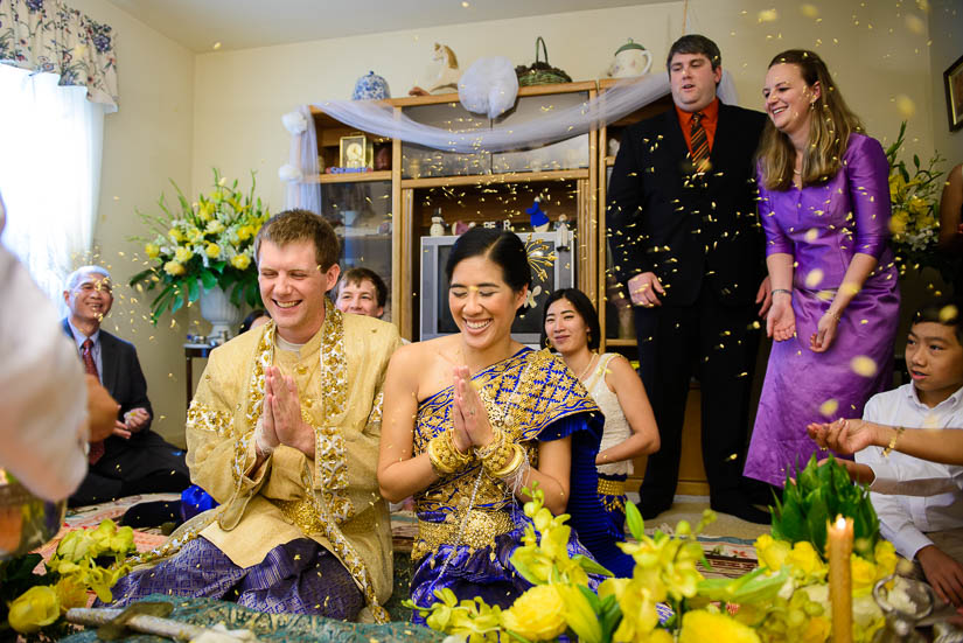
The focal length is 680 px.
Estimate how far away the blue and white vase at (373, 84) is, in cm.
482.0
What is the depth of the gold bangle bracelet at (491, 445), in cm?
140.8
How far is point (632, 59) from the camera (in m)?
4.297
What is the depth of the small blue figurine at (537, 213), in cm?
458.6
